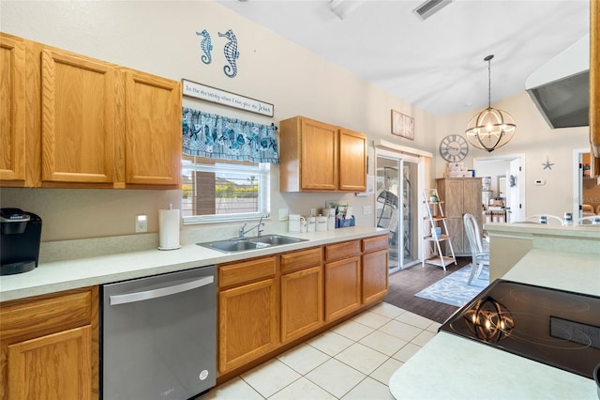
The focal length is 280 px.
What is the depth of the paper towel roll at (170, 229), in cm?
213.3
